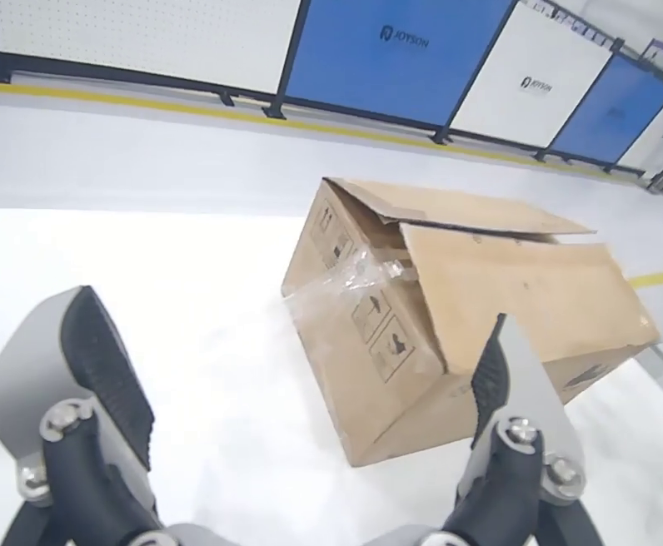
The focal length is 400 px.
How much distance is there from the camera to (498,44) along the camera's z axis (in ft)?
9.633

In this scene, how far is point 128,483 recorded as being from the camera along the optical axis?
0.251 ft

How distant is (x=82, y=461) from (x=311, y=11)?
8.705 feet

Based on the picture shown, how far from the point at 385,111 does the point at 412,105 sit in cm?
22.6

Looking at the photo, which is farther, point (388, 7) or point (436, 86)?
point (436, 86)

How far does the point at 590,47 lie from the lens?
3.270 meters

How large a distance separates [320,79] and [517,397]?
9.151 ft

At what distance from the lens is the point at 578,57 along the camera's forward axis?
328.6 centimetres

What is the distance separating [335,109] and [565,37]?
1.873 m

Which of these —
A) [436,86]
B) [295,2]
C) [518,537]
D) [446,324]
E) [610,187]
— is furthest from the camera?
[610,187]

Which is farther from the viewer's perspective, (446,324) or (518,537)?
(446,324)

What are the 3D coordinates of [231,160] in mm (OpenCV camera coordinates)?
(-508, -575, 2022)

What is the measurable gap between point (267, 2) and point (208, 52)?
15.98 inches

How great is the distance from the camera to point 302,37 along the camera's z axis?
2346 mm

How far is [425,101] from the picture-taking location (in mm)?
3059

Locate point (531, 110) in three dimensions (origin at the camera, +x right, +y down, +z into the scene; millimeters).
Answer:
(1695, -1384, 3548)

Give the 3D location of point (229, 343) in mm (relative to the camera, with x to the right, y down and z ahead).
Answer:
(-109, 76, 419)

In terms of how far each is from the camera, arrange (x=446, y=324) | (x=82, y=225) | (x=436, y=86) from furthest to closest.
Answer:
1. (x=436, y=86)
2. (x=82, y=225)
3. (x=446, y=324)

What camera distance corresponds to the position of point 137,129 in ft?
6.317

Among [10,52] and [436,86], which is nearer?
[10,52]

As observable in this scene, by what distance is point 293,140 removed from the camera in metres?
2.443

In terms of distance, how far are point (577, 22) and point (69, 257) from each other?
382.8 centimetres

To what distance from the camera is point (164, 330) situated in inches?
15.77
